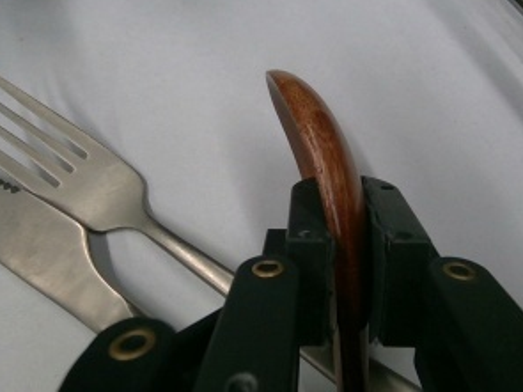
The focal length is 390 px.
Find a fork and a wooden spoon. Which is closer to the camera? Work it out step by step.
Fork: pixel (91, 183), depth: about 11.9 cm
Wooden spoon: pixel (309, 125), depth: about 8.9 cm
Depths: 8.9 < 11.9
Closer: wooden spoon
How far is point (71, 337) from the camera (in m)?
0.102
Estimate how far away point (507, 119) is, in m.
0.127
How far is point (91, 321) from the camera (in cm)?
10.2
